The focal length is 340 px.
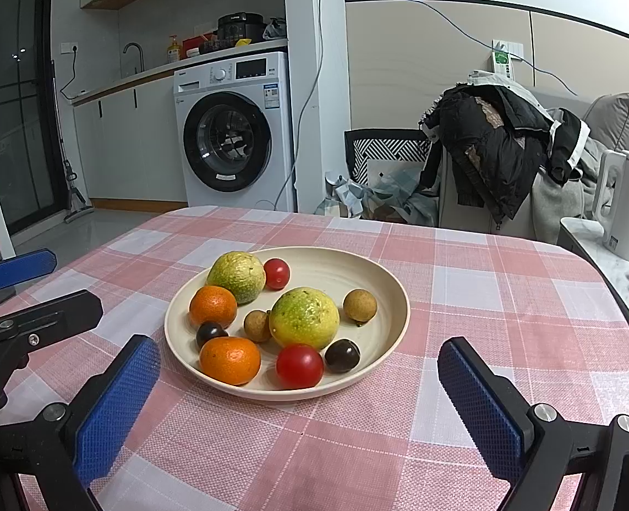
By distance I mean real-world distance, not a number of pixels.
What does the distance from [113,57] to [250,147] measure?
5.972 feet

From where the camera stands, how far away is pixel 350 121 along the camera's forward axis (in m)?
1.904

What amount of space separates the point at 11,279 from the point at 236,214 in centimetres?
44.2

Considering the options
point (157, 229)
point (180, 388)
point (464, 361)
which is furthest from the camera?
point (157, 229)

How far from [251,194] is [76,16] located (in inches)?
88.35

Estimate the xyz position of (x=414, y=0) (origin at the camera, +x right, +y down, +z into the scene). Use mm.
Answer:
(591, -1440, 1460)

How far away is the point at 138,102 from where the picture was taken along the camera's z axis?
5.805 feet

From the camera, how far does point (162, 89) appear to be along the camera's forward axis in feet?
5.488

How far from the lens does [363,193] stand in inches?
63.69

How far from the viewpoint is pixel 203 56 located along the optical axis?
4.759 ft

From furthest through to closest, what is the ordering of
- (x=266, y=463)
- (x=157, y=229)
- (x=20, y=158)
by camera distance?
1. (x=20, y=158)
2. (x=157, y=229)
3. (x=266, y=463)

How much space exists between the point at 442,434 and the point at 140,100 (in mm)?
2241

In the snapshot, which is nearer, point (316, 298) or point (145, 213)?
point (316, 298)

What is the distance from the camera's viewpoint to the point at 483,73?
3.469 ft

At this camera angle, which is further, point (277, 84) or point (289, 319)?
point (277, 84)

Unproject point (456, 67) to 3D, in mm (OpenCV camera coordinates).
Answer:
(816, -1050, 1572)

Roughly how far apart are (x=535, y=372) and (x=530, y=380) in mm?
11

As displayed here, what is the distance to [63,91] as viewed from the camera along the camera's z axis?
1.841 meters

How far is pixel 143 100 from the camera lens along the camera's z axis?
5.728 feet

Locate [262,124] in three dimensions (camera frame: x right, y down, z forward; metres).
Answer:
(-0.234, -0.596, 1.445)

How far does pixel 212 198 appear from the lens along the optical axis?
173.8 centimetres

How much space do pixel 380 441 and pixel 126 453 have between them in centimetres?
16.2

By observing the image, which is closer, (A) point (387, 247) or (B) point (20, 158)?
(A) point (387, 247)
